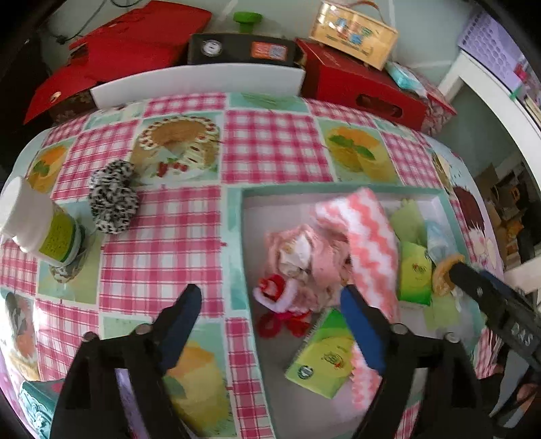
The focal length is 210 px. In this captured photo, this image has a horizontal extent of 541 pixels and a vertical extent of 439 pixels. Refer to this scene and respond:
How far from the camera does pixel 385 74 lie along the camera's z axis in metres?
0.363

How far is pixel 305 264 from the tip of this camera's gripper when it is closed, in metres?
0.037

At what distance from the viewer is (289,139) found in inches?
9.26

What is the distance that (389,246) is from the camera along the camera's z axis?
129mm

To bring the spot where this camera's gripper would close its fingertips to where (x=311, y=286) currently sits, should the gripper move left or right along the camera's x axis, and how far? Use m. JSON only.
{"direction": "right", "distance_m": 0.032}

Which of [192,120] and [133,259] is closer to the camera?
[133,259]

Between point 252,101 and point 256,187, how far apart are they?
0.574 ft

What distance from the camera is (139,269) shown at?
0.155 meters

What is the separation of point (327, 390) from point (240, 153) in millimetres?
239

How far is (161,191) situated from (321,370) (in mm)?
211

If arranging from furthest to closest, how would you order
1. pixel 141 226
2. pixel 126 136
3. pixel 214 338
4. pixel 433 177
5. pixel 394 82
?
pixel 394 82 → pixel 433 177 → pixel 126 136 → pixel 141 226 → pixel 214 338

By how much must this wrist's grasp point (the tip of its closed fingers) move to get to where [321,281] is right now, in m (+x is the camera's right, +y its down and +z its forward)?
(0.039, 0.002, 0.017)

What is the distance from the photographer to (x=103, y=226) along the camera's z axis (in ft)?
0.471

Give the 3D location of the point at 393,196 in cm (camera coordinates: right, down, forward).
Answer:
(14.7, -4.3, 21.3)

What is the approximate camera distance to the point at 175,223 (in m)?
0.177

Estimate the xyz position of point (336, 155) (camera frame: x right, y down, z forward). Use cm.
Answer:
(8.4, -9.7, 23.9)

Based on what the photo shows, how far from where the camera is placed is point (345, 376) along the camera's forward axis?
0.399ft

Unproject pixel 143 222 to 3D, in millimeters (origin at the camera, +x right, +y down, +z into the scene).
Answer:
(-119, -9, 172)

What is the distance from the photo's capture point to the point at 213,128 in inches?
8.81

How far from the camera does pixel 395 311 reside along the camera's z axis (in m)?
0.122

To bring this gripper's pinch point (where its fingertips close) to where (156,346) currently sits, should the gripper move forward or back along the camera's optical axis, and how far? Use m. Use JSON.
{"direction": "back", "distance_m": 0.071}

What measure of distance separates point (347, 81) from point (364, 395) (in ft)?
1.608

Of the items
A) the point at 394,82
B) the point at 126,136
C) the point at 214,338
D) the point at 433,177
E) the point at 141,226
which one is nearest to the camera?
the point at 214,338

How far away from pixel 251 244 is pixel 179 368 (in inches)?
4.87

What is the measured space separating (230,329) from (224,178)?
141mm

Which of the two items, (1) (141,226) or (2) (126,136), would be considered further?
(2) (126,136)

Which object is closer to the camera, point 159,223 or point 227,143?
point 159,223
